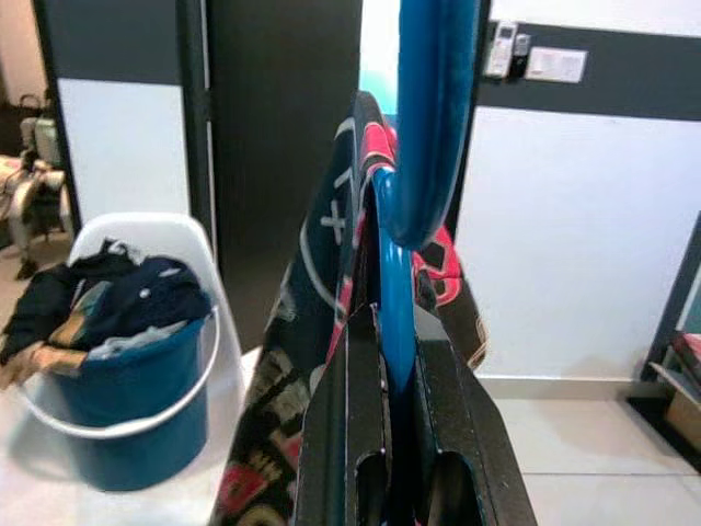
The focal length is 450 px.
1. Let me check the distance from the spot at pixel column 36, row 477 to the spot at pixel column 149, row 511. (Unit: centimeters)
About 21.1cm.
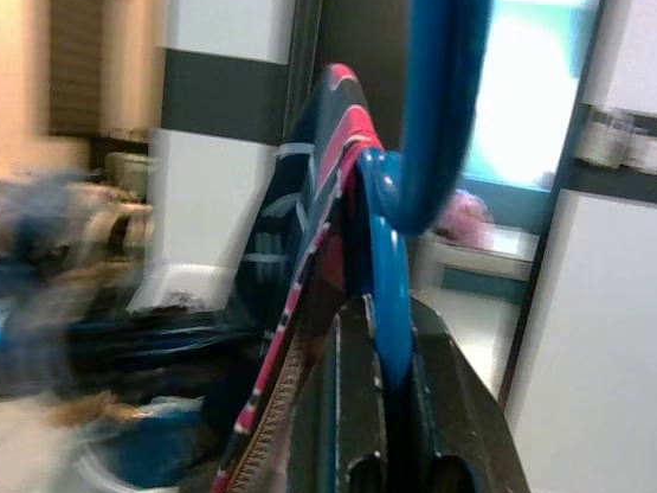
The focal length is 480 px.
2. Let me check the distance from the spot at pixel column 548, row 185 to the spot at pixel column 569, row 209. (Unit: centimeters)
About 7.5cm.
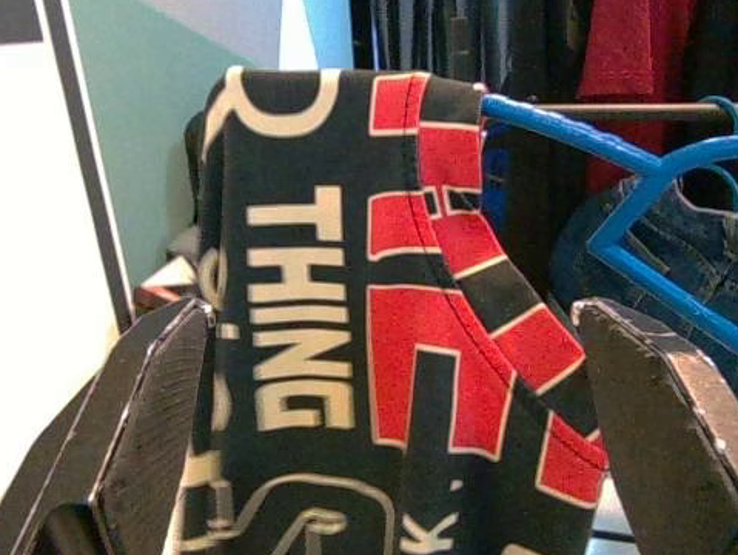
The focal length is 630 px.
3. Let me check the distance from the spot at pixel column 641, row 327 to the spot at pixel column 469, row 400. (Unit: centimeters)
About 11.0cm.
